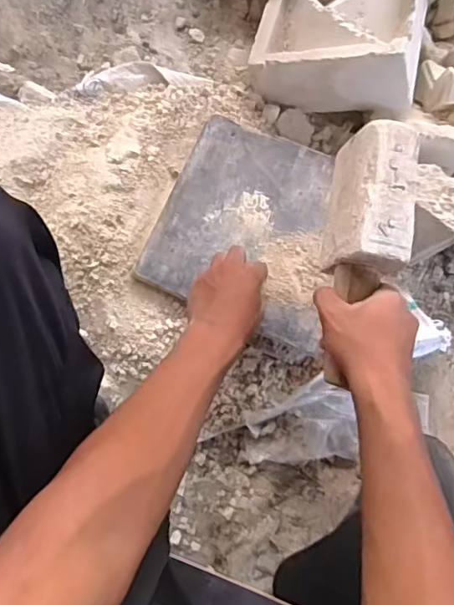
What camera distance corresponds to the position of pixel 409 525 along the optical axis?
1.318 feet

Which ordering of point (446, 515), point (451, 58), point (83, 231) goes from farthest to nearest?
1. point (451, 58)
2. point (83, 231)
3. point (446, 515)

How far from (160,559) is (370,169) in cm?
37.3

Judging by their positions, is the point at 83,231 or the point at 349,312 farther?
the point at 83,231

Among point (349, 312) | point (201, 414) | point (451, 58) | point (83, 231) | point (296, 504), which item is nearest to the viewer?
point (201, 414)

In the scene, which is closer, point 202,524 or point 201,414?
point 201,414

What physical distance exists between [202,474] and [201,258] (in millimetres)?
262

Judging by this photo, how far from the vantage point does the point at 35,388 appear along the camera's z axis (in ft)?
1.137

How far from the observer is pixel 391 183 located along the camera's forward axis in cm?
50.9

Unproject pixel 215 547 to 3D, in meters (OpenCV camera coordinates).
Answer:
(-0.020, 0.280, 0.683)

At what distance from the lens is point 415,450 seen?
1.392 ft

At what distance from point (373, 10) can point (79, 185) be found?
45.2 cm

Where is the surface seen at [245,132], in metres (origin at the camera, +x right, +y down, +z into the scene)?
(0.022, -0.227, 0.699)

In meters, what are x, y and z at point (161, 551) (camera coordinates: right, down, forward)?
(-0.051, 0.179, 0.424)

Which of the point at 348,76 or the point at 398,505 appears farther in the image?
the point at 348,76

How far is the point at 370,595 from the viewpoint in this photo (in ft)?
1.308

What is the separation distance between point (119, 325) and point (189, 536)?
263mm

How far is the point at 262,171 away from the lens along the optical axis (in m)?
0.689

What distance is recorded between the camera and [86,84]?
28.47 inches

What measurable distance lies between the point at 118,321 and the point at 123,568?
0.344 m

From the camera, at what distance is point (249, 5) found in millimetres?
796

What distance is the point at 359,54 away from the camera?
65.1 centimetres

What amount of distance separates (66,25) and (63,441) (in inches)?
26.36
